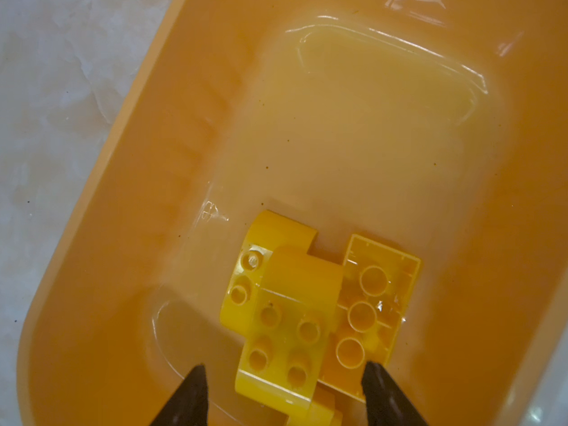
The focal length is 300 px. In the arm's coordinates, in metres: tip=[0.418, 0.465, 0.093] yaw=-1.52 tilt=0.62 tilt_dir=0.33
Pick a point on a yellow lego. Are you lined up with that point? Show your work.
Yellow lego: pixel (315, 314)
Going straight down, the gripper lands at: (294, 354)
Gap right in the image ≈ 0.009 m
Gap up in the image ≈ 0.015 m
Image right, in the arm's axes = (cos(yaw), sin(yaw)) = (cos(-1.52), sin(-1.52)) = (0.051, -0.999)
Image up, in the arm's axes = (-sin(yaw), cos(yaw)) = (0.999, 0.051)
Move = gap right × image right + gap up × image up = 0.009 × (0.051, -0.999) + 0.015 × (0.999, 0.051) = (0.015, -0.008) m
Goal = tip + move = (0.418, 0.465) + (0.015, -0.008) = (0.433, 0.457) m
Length of the move = √(0.015² + (-0.008)²) = 0.017 m
Lined up (within 0.02 m)? 0.017 < 0.02, so yes
